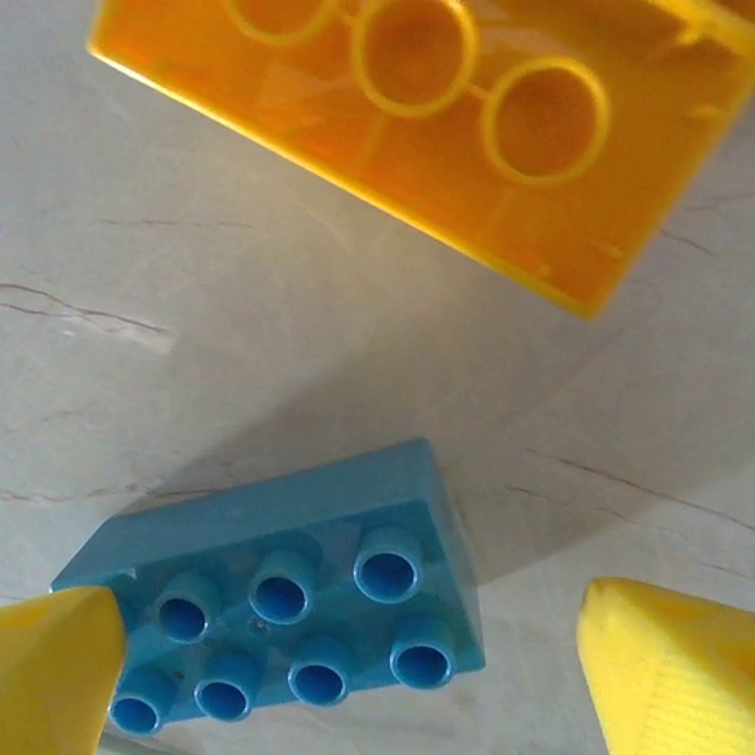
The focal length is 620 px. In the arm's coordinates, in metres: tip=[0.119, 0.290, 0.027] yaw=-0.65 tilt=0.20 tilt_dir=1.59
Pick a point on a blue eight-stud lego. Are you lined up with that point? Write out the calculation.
Blue eight-stud lego: at (296, 604)
Where the gripper would land: (345, 612)
Gap right in the image ≈ -0.007 m
Gap up in the image ≈ 0.004 m
Image right, in the arm's axes = (cos(yaw), sin(yaw)) = (cos(-0.65), sin(-0.65)) = (0.796, -0.605)
Image up, in the arm's axes = (-sin(yaw), cos(yaw)) = (0.605, 0.796)
Move = gap right · image right + gap up · image up = -0.007 · (0.796, -0.605) + 0.004 · (0.605, 0.796) = (-0.003, 0.007) m
Target = tip + move = (0.119, 0.290) + (-0.003, 0.007) = (0.116, 0.297) m
Distance to move = √((-0.003)² + 0.007²) = 0.008 m
Lined up (within 0.02 m)? 0.008 < 0.02, so yes
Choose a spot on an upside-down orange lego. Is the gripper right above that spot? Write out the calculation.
Upside-down orange lego: at (438, 110)
Where the gripper would land: (345, 612)
Gap right in the image ≈ 0.012 m
Gap up in the image ≈ 0.069 m
Image right, in the arm's axes = (cos(yaw), sin(yaw)) = (cos(-0.65), sin(-0.65)) = (0.796, -0.605)
Image up, in the arm's axes = (-sin(yaw), cos(yaw)) = (0.605, 0.796)
Move = gap right · image right + gap up · image up = 0.012 · (0.796, -0.605) + 0.069 · (0.605, 0.796) = (0.051, 0.048) m
Target = tip + move = (0.119, 0.290) + (0.051, 0.048) = (0.170, 0.338) m
Distance to move = √(0.051² + 0.048²) = 0.070 m
Lined up (within 0.02 m)? 0.070 ≥ 0.02, so no
